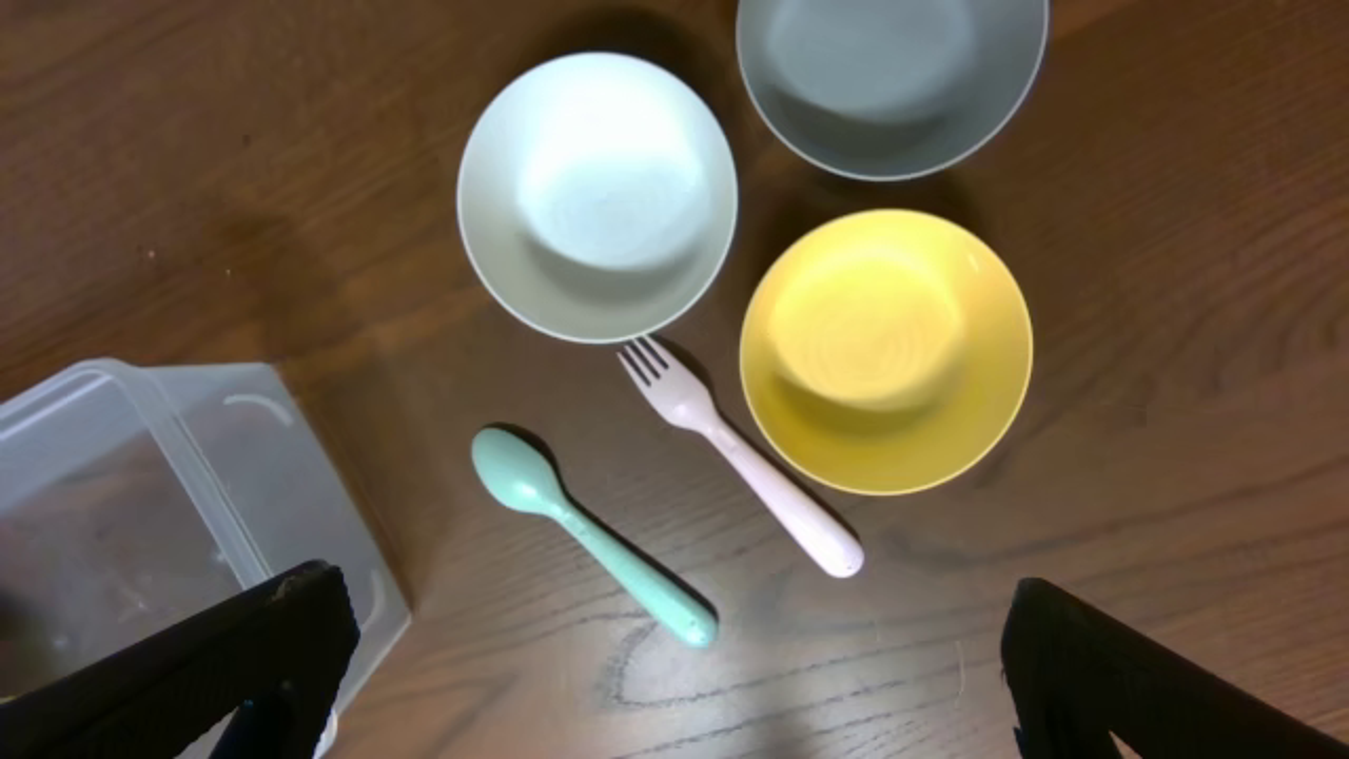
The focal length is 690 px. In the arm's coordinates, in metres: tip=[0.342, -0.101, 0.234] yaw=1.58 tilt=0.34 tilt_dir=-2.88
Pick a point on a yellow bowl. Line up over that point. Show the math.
Yellow bowl: at (888, 319)
Spot straight below the gripper: (715, 401)
Gap right in the picture ~ 0.081 m
Gap up in the picture ~ 0.040 m
Picture right, in the arm's axes = (cos(yaw), sin(yaw)) = (cos(1.58), sin(1.58)) = (-0.009, 1.000)
Picture up, in the arm's axes = (-sin(yaw), cos(yaw)) = (-1.000, -0.009)
Move = gap right * picture right + gap up * picture up = 0.081 * (-0.009, 1.000) + 0.040 * (-1.000, -0.009) = (-0.041, 0.081) m
New position = tip + move = (0.342, -0.101) + (-0.041, 0.081) = (0.301, -0.020) m
Distance to move = sqrt((-0.041)**2 + 0.081**2) = 0.091 m
Lined up before the move (within 0.02 m)? 0.091 >= 0.02, so no
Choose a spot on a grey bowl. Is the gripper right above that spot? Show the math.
Grey bowl: at (888, 81)
Spot straight below the gripper: (715, 401)
Gap right in the picture ~ 0.078 m
Gap up in the picture ~ 0.148 m
Picture right, in the arm's axes = (cos(yaw), sin(yaw)) = (cos(1.58), sin(1.58)) = (-0.009, 1.000)
Picture up, in the arm's axes = (-sin(yaw), cos(yaw)) = (-1.000, -0.009)
Move = gap right * picture right + gap up * picture up = 0.078 * (-0.009, 1.000) + 0.148 * (-1.000, -0.009) = (-0.149, 0.077) m
New position = tip + move = (0.342, -0.101) + (-0.149, 0.077) = (0.193, -0.024) m
Distance to move = sqrt((-0.149)**2 + 0.077**2) = 0.168 m
Lined up (within 0.02 m)? 0.168 >= 0.02, so no
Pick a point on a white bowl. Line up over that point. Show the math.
White bowl: at (597, 169)
Spot straight below the gripper: (715, 401)
Gap right in the picture ~ -0.057 m
Gap up in the picture ~ 0.112 m
Picture right, in the arm's axes = (cos(yaw), sin(yaw)) = (cos(1.58), sin(1.58)) = (-0.009, 1.000)
Picture up, in the arm's axes = (-sin(yaw), cos(yaw)) = (-1.000, -0.009)
Move = gap right * picture right + gap up * picture up = -0.057 * (-0.009, 1.000) + 0.112 * (-1.000, -0.009) = (-0.111, -0.058) m
New position = tip + move = (0.342, -0.101) + (-0.111, -0.058) = (0.231, -0.159) m
Distance to move = sqrt((-0.111)**2 + (-0.058)**2) = 0.125 m
Lined up before the move (within 0.02 m)? 0.125 >= 0.02, so no
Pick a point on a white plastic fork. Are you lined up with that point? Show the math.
White plastic fork: at (671, 388)
Spot straight below the gripper: (715, 401)
Gap right in the picture ~ -0.021 m
Gap up in the picture ~ 0.006 m
Picture right, in the arm's axes = (cos(yaw), sin(yaw)) = (cos(1.58), sin(1.58)) = (-0.009, 1.000)
Picture up, in the arm's axes = (-sin(yaw), cos(yaw)) = (-1.000, -0.009)
Move = gap right * picture right + gap up * picture up = -0.021 * (-0.009, 1.000) + 0.006 * (-1.000, -0.009) = (-0.006, -0.021) m
New position = tip + move = (0.342, -0.101) + (-0.006, -0.021) = (0.336, -0.122) m
Distance to move = sqrt((-0.006)**2 + (-0.021)**2) = 0.022 m
Lined up (within 0.02 m)? 0.022 >= 0.02, so no
